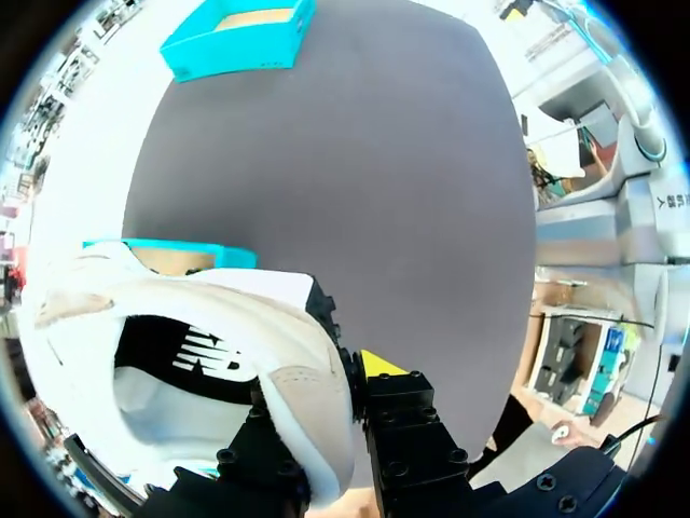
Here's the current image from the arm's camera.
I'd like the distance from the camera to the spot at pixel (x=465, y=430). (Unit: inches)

About 16.5 inches from the camera.

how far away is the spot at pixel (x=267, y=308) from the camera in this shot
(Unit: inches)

About 3.4 inches.

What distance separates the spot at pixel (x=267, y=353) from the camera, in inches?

That's 2.8 inches.

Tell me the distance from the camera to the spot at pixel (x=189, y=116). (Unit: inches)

Estimated at 12.7 inches.

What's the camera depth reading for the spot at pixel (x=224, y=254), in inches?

8.7 inches, roughly.

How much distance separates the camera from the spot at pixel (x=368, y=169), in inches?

About 14.8 inches from the camera.

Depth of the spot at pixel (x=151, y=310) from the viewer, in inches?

It's 2.9 inches away.

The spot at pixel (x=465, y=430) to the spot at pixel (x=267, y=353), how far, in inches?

They're about 25.1 inches apart.

